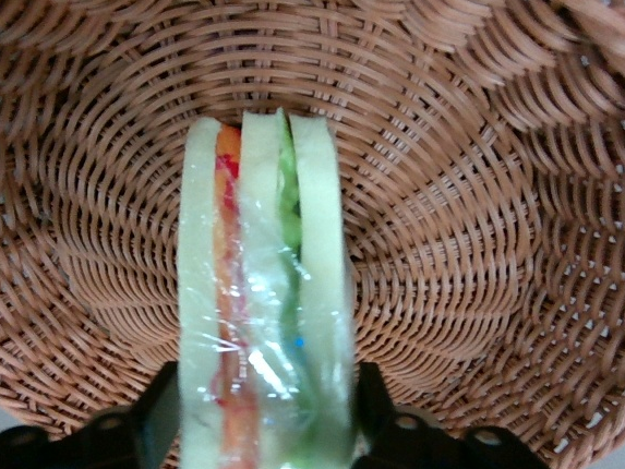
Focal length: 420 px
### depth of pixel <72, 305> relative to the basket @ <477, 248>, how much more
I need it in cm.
4.7

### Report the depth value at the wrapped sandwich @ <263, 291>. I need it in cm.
12.1

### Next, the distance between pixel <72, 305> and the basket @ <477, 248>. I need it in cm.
19.7

